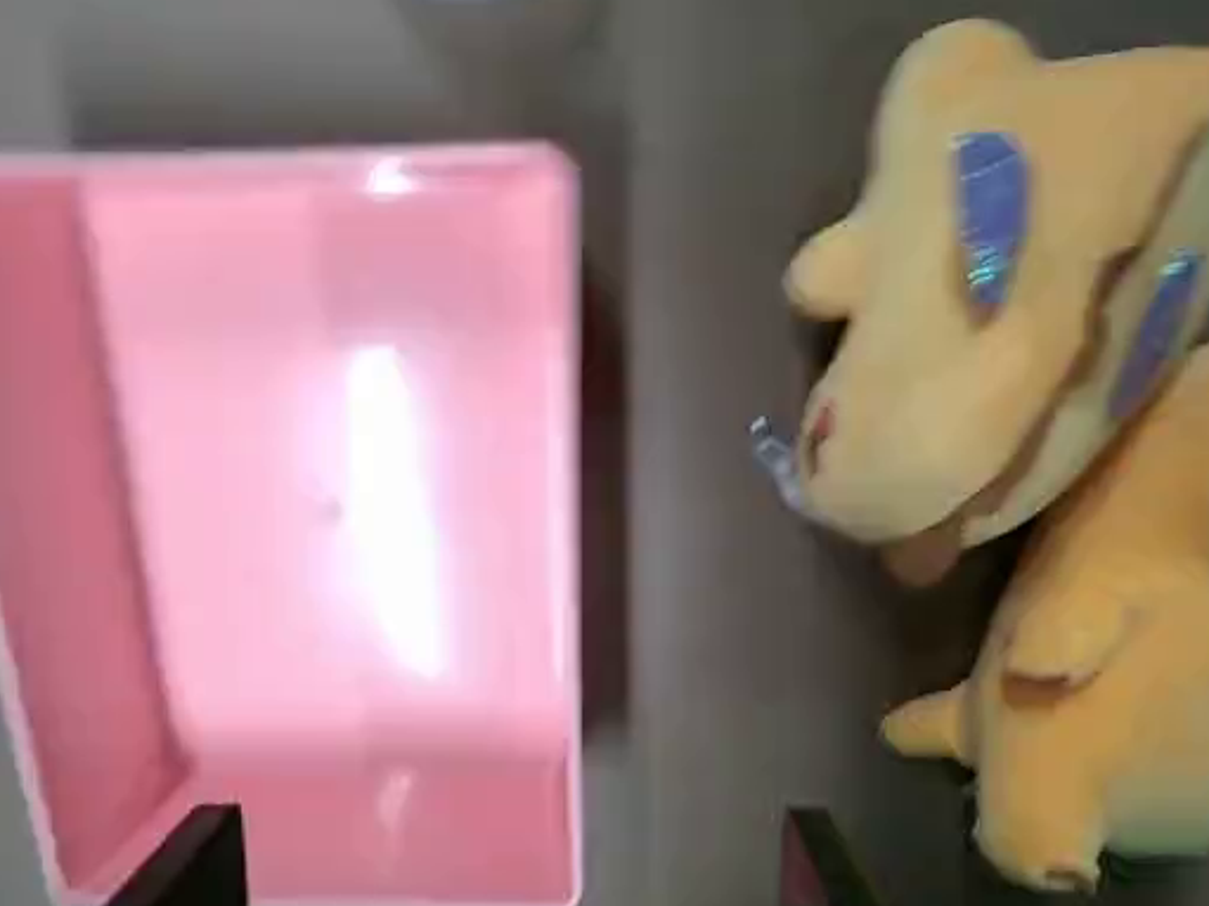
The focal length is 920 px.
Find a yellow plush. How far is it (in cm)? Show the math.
Pixel: (959, 410)
Edge pixels: (865, 541), (1124, 52)
Size in pixels = √((1124 − 865)² + (541 − 52)²) = 553 px
Real size ≈ 19.1 cm
Depth = focal length × real size / size in pixels = 920 × 19.1 / 553 = 31.8 cm
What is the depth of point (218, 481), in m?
0.456
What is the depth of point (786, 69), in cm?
39.4
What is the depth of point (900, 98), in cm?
36.8
